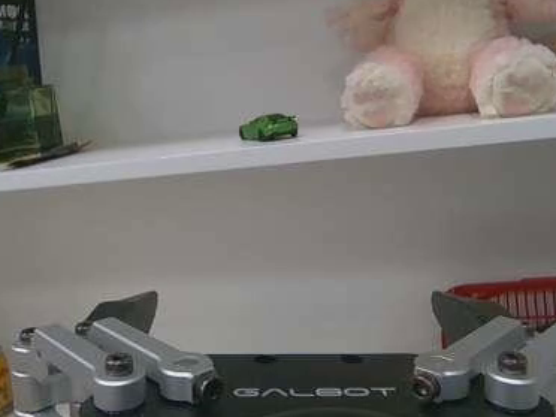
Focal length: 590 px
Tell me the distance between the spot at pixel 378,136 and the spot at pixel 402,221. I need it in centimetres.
28.0 centimeters.
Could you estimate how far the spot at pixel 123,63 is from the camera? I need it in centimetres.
79.3 centimeters.
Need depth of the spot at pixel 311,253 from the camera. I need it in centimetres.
80.6 centimeters.
